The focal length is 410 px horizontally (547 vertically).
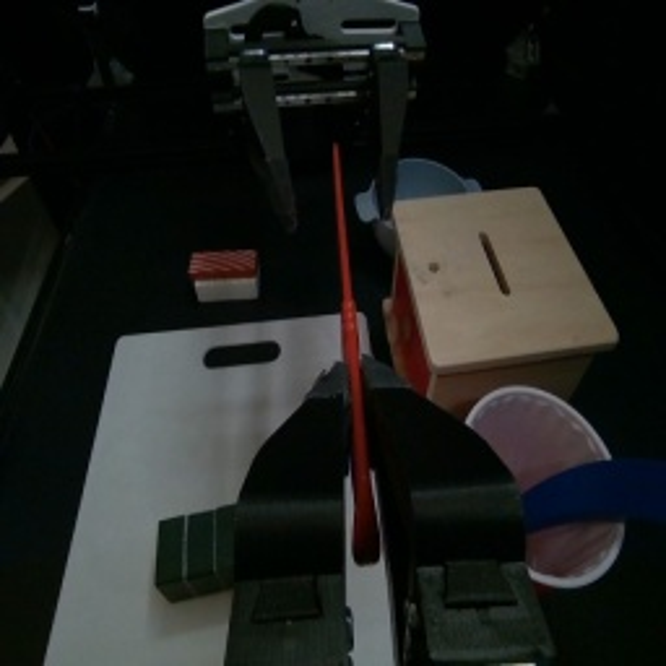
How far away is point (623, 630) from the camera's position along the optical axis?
0.305 meters

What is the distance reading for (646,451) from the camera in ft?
1.239

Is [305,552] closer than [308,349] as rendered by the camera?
Yes

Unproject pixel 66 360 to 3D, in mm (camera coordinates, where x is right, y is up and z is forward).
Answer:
(-281, -21, 420)

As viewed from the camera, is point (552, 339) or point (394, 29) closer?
point (394, 29)

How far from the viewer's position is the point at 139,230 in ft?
1.713

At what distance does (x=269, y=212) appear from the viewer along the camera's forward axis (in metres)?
0.543

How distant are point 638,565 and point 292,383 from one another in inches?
12.55

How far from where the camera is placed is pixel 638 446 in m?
0.380

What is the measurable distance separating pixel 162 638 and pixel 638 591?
36.7cm

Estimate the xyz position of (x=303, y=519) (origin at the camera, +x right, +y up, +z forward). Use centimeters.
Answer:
(-0.5, -2.2, 6.5)

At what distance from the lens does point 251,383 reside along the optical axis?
16.07 inches

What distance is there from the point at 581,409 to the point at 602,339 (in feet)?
0.447

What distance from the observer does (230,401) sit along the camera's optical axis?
0.397 metres

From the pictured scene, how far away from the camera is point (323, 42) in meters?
0.232

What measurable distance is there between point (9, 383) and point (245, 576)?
45.6 centimetres

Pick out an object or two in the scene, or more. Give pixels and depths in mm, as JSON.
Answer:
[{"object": "roll", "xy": [209, 550], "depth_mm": 294}]

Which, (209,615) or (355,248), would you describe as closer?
(209,615)
